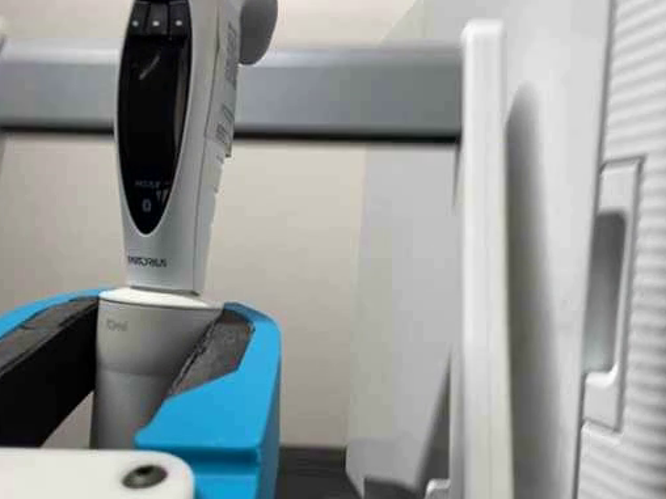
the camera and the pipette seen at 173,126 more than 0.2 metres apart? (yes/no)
no
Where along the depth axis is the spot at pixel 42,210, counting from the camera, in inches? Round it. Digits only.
39
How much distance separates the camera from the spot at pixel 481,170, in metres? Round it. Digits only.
0.27
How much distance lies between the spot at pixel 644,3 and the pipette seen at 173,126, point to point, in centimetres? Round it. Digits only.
21
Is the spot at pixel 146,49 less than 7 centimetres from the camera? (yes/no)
no
